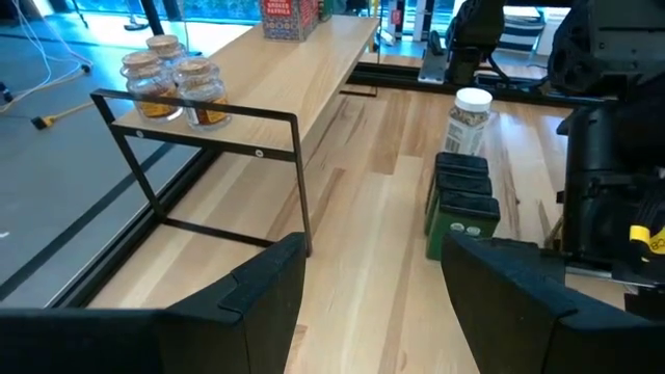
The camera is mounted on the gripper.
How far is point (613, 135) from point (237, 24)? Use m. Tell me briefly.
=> Roughly 3.723 meters.
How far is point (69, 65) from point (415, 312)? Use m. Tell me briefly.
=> Roughly 3.628 meters.
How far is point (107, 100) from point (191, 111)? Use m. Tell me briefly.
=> Roughly 0.088 meters.
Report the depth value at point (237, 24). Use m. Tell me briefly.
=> Looks like 3.370 meters.
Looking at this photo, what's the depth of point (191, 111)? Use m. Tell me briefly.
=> Roughly 0.300 meters from the viewpoint.
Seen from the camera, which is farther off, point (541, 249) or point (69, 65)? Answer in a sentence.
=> I think point (69, 65).
